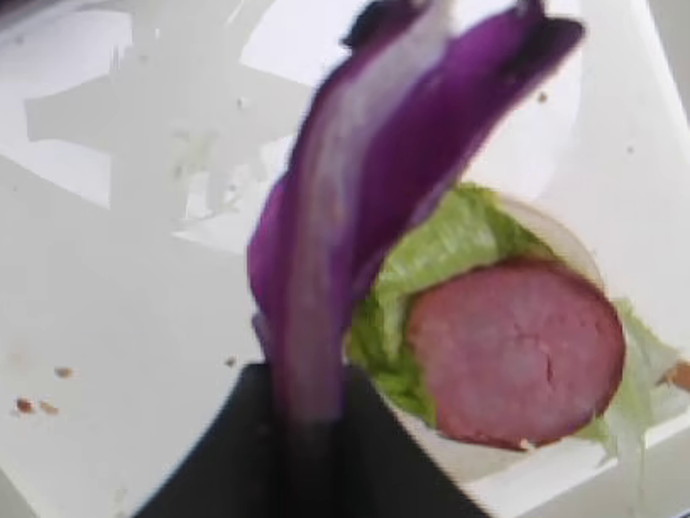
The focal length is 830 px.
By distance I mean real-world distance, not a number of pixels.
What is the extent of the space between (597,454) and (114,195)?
0.600 feet

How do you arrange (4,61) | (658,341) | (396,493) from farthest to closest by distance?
(658,341) → (4,61) → (396,493)

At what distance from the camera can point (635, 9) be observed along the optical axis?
24.3cm

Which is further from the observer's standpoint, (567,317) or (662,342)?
(662,342)

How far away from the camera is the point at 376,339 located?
209 mm

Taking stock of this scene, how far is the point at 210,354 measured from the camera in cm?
25.1

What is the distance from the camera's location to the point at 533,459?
0.29 meters

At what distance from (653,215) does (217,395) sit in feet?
0.48

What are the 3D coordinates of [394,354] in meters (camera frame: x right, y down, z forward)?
(0.013, 0.025, 0.217)

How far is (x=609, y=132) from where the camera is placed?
0.25 m

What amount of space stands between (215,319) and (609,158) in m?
0.13

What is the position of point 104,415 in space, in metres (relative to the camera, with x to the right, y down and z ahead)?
(-0.073, 0.048, 0.251)

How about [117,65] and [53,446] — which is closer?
[117,65]

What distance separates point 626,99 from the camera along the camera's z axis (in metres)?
0.25

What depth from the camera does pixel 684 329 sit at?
0.28m

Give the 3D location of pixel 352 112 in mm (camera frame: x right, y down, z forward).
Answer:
(1, -16, 91)

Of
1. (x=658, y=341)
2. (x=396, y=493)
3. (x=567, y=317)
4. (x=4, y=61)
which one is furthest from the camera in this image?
(x=658, y=341)

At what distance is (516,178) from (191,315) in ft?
0.35

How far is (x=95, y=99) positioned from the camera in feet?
0.72

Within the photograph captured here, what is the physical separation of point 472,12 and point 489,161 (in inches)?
1.71

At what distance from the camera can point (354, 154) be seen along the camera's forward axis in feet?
0.30

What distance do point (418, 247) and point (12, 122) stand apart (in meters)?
0.11
